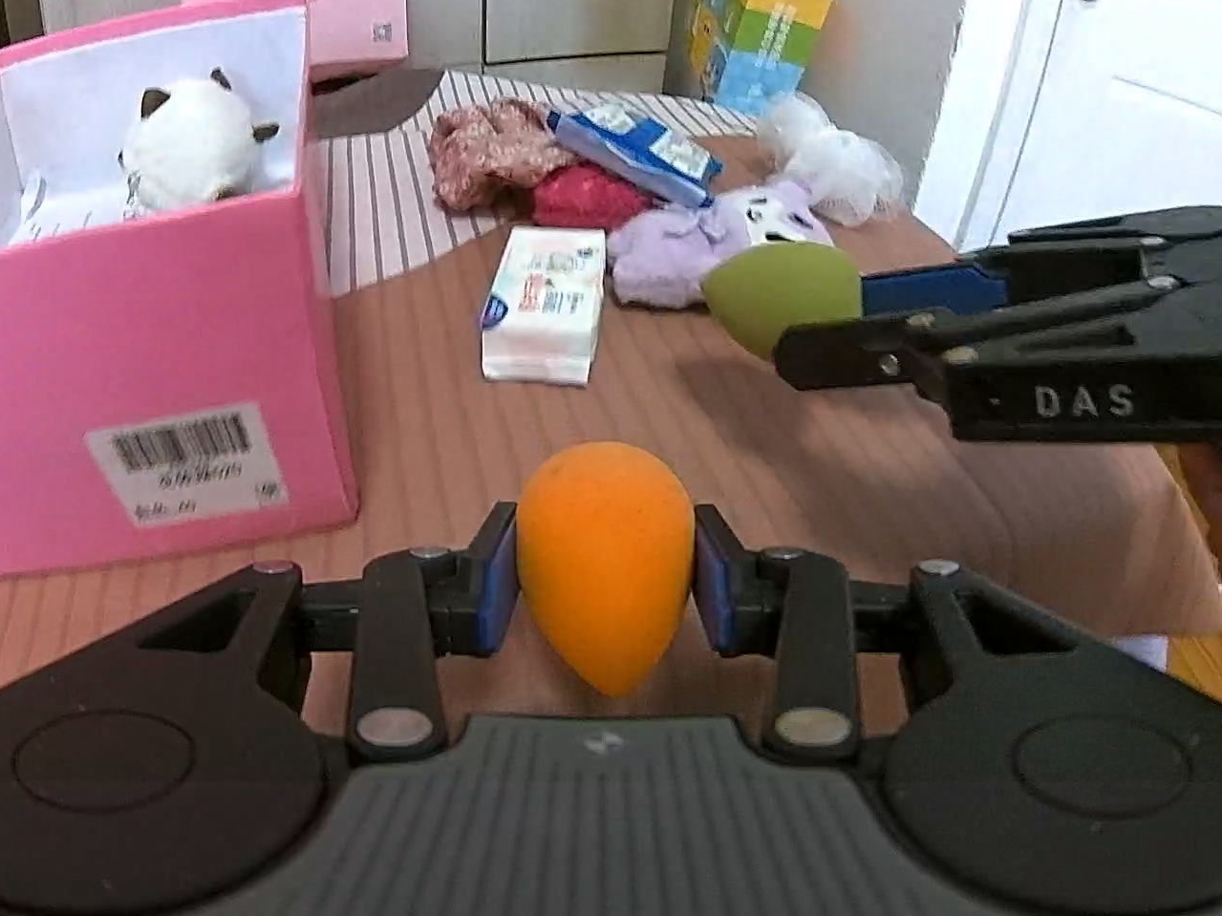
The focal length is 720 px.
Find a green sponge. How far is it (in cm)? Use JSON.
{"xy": [782, 301], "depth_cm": 20.3}
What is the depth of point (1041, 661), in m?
0.064
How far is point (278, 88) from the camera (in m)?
0.358
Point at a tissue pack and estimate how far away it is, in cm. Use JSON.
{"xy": [542, 301], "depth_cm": 27.0}
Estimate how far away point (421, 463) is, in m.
0.228
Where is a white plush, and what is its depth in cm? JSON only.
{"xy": [197, 141], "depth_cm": 29.5}
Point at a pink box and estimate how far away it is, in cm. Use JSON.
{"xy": [113, 340], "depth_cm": 13.5}
